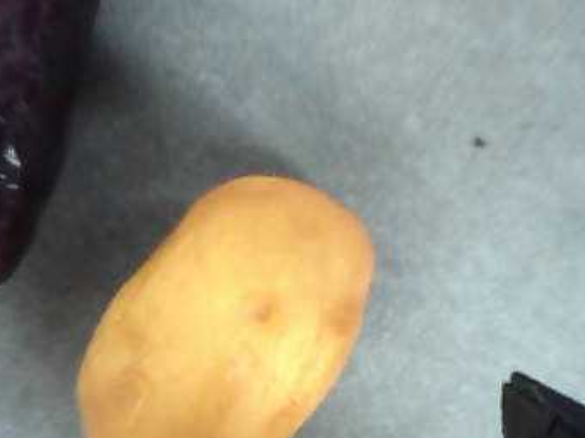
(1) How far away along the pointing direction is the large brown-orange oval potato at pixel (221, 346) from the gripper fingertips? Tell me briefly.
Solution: Roughly 4.7 centimeters.
